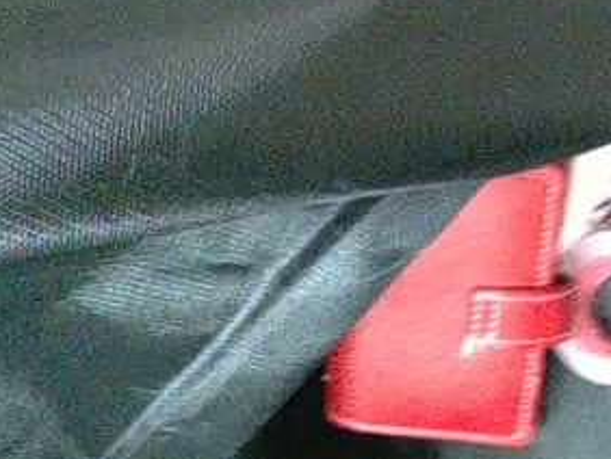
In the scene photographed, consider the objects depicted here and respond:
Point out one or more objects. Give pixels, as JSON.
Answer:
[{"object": "red leather tag", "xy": [449, 325]}, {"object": "bag", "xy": [365, 33]}]

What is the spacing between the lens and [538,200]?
0.880 ft

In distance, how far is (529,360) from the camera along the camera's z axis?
0.281 metres

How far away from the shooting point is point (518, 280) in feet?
0.899

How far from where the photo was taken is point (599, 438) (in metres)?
0.293
